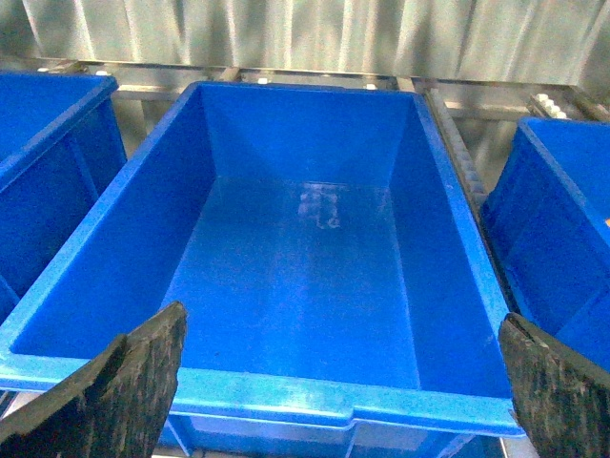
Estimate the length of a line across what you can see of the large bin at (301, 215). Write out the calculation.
Actual size ~ 34.6 cm
Edges: (54, 259), (496, 281)
Size in the image = sqrt((496 - 54)**2 + (281 - 259)**2) = 443 px
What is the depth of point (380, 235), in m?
0.600
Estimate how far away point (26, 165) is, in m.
0.391
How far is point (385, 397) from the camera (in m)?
0.214
